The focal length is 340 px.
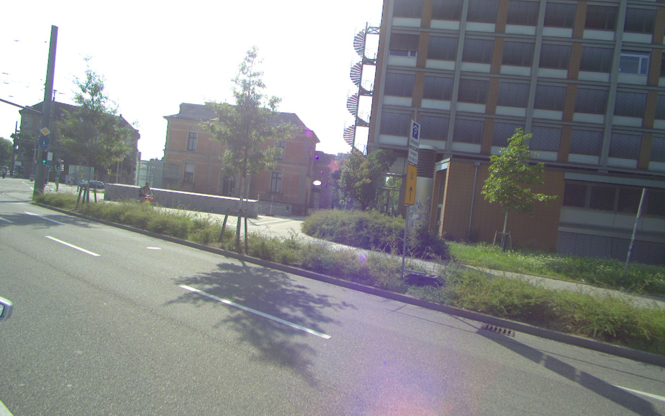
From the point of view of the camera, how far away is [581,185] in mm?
19323

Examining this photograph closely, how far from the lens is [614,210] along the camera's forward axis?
19.1 meters

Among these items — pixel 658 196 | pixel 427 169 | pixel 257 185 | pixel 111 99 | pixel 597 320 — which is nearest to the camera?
pixel 597 320

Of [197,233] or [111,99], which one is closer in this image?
[197,233]

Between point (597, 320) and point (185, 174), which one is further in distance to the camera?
point (185, 174)

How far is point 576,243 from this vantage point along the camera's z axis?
19.4 m

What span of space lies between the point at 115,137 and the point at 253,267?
13769 millimetres

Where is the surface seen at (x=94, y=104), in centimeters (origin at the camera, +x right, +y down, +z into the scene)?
(-1194, -539, 1702)

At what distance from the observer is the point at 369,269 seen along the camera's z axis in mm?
7960

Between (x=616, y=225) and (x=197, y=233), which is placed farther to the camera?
(x=616, y=225)

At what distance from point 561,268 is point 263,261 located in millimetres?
10272

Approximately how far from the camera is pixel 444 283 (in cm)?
780

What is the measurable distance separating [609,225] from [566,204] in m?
2.53

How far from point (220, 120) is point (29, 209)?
1267cm

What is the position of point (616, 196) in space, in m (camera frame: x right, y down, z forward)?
(15.83, -1.11, 19.16)

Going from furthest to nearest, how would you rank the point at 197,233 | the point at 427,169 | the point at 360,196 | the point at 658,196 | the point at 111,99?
1. the point at 360,196
2. the point at 658,196
3. the point at 111,99
4. the point at 427,169
5. the point at 197,233

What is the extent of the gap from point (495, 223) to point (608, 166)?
18823 millimetres

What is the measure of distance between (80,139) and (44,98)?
340 inches

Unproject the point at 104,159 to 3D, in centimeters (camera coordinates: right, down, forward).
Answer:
(-1195, -288, 1777)

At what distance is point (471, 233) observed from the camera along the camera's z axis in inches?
785

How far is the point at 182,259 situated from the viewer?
8364 mm

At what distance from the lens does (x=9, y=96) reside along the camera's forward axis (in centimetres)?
2169

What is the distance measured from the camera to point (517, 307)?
6.59m
